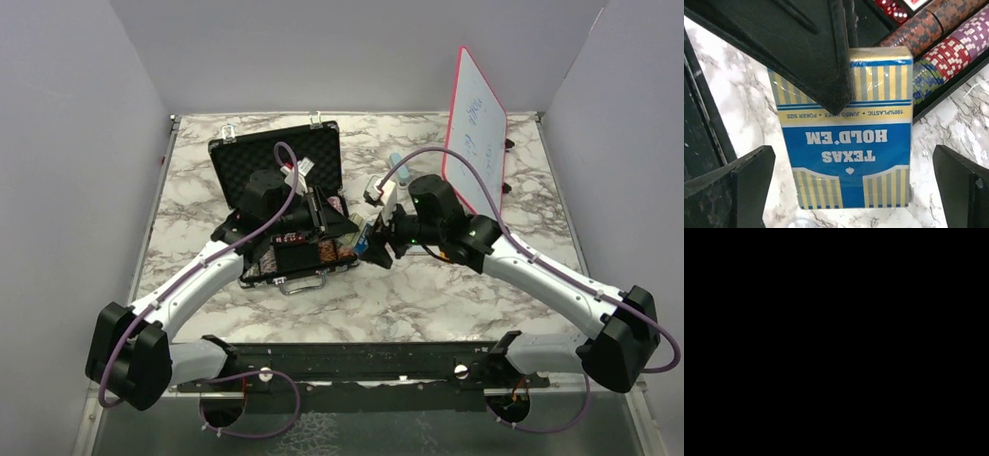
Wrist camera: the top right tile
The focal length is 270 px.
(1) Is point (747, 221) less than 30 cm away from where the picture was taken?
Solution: yes
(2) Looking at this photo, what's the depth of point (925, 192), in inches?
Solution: That's 12.1 in.
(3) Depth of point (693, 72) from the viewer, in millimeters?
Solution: About 392 mm from the camera.
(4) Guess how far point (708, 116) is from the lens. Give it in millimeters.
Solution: 377 mm or so.
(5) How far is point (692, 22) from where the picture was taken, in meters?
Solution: The camera is 0.405 m from point (692, 22).
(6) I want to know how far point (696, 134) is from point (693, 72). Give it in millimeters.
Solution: ~86 mm
